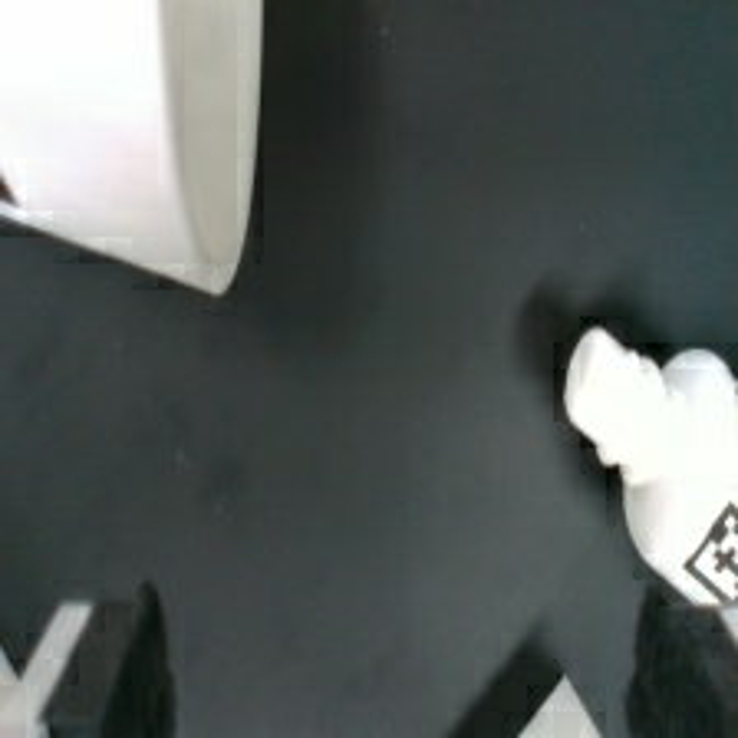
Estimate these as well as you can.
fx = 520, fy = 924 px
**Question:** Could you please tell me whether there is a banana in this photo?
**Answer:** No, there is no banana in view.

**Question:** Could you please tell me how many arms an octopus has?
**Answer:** An octopus has eight arms.

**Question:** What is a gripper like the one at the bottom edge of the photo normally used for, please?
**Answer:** Grasping and holding objects

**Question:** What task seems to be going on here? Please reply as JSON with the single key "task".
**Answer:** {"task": "manipulating white objects on a dark surface with a gripper"}

**Question:** Is the surface at (459,686) in excess of 400 millimetres from the lens?
**Answer:** no

**Question:** Need depth of the spot at (660,446) from the camera. No need to be exact. Write numbers in words.
**Answer:** one hundred sixty-nine millimetres

